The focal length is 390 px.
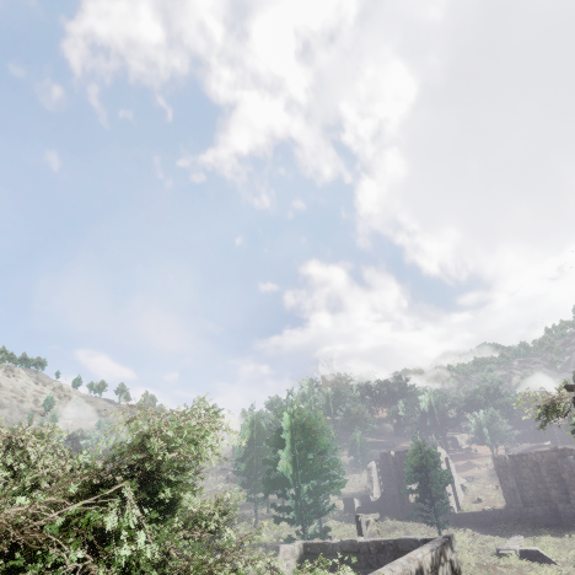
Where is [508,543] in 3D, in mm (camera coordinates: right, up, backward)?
(16025, -18745, -27430)

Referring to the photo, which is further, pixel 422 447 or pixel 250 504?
pixel 250 504

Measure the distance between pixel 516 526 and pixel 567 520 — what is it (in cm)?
400

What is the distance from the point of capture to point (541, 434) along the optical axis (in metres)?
77.1

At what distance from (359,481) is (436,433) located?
22.4 meters

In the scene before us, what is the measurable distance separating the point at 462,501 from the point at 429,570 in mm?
36863

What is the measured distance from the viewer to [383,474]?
3966 cm

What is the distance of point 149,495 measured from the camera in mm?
4906

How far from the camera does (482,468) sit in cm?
5448

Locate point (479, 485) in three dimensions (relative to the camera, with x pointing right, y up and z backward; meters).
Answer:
(24.40, -25.43, -48.23)

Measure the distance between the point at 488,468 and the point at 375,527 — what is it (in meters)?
30.4

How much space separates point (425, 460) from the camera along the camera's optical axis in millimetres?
28843

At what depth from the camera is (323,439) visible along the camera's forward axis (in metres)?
25.0

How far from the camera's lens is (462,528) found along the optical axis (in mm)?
32408

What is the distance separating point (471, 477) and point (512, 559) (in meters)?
32.1

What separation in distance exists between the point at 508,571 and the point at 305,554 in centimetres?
1641

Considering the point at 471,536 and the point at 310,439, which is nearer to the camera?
the point at 310,439

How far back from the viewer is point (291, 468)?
24.7 meters

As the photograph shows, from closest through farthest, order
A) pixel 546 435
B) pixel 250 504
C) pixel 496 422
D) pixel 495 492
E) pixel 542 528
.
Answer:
pixel 542 528 < pixel 495 492 < pixel 250 504 < pixel 496 422 < pixel 546 435

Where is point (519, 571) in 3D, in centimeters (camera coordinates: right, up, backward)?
(1377, -1701, -2237)

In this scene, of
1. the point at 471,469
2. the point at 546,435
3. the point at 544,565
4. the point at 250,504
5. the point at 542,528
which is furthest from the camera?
the point at 546,435

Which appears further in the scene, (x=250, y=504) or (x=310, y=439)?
(x=250, y=504)

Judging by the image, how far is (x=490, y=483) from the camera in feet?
159
